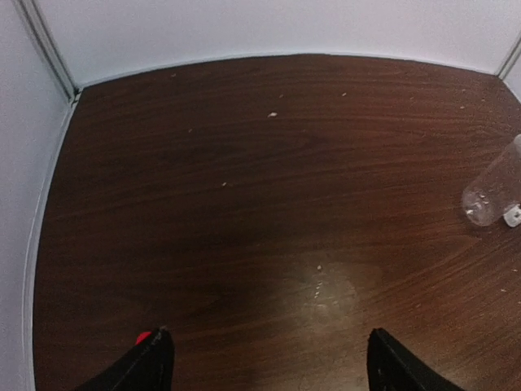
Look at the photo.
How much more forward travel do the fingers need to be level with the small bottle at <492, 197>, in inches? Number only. 7.6
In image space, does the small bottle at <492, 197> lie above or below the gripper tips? above
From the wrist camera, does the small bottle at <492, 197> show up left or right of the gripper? right
